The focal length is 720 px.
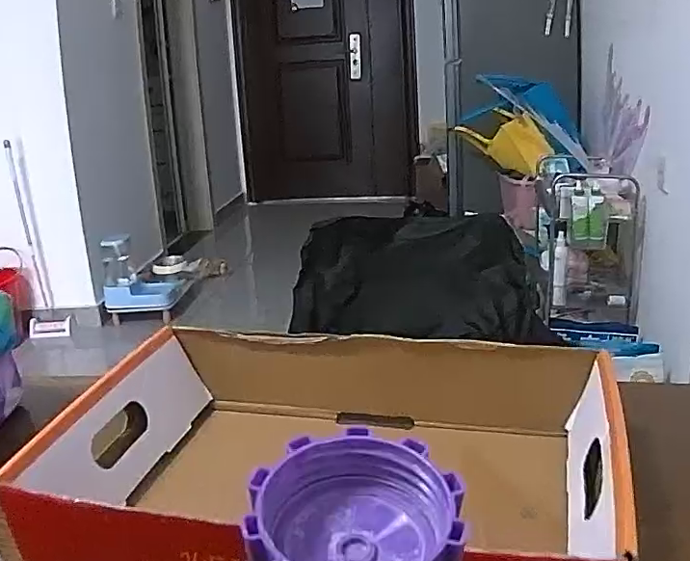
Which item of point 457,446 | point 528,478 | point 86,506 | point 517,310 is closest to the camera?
point 86,506

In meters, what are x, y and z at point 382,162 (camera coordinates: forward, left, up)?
(4.868, -0.248, 0.810)

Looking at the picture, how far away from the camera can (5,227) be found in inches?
112.30

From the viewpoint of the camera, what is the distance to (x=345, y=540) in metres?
0.155

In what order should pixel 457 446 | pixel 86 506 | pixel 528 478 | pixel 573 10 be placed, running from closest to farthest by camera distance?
pixel 86 506, pixel 528 478, pixel 457 446, pixel 573 10

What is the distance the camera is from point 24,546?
14.38 inches

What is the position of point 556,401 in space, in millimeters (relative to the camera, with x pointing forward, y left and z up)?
(500, -153, -85)

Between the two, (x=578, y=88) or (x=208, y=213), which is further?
(x=208, y=213)

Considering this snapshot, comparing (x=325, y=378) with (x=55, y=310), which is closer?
(x=325, y=378)

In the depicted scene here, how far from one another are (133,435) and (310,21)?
4534 millimetres

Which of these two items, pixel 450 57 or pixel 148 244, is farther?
pixel 148 244

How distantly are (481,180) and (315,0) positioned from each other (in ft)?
7.510

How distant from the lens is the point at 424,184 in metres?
4.520

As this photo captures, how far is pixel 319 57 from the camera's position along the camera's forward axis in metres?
4.697

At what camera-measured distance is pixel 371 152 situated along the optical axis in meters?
4.863

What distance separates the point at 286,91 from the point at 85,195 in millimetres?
2231

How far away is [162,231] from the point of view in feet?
12.351

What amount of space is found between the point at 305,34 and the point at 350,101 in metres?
0.556

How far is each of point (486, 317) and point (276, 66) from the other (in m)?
3.623

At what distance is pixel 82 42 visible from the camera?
2.800 m

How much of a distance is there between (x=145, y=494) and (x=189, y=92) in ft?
12.831

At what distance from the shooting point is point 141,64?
3.448 metres

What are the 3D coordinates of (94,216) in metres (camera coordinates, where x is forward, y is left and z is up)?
(2.951, 1.062, 0.301)
